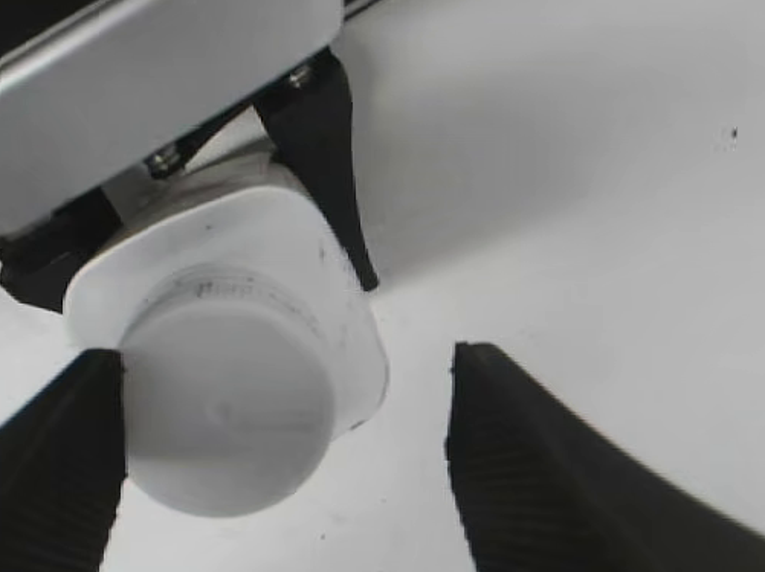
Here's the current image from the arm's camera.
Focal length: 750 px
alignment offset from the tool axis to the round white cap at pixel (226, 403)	10 millimeters to the left / 0 millimeters down.
